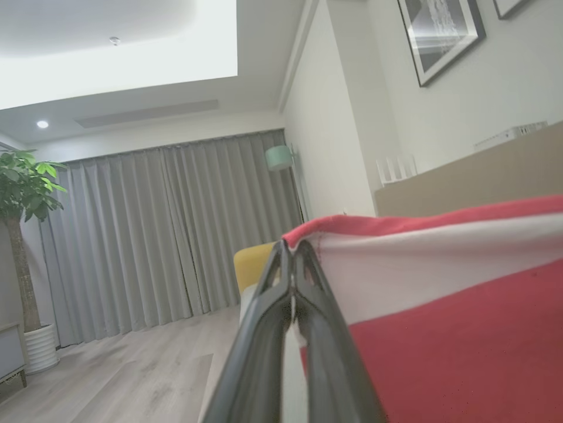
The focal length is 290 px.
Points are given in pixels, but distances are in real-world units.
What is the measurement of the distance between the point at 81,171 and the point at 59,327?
1.791 metres

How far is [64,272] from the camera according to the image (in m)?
3.256

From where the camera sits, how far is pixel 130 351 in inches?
98.01

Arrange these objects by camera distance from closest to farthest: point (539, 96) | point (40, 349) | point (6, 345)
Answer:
point (539, 96) < point (6, 345) < point (40, 349)

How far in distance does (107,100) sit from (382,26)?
2658 mm

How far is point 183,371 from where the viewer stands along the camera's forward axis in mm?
1820

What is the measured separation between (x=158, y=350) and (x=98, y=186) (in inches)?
83.08

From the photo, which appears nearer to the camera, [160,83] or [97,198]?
[160,83]

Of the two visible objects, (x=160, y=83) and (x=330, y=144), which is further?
(x=160, y=83)

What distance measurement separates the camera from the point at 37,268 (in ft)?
10.125

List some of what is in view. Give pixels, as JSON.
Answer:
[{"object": "garment", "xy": [502, 329]}]

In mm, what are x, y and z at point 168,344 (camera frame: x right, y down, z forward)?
(-998, 1170, 2487)

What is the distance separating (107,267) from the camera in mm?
3324

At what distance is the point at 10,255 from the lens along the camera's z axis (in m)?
2.665

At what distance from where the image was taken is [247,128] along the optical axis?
146.53 inches

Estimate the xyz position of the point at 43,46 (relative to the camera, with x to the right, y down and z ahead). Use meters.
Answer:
(-1.740, -1.211, 2.108)

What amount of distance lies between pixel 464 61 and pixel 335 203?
1368 mm

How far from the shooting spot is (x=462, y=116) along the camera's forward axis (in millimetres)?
1327
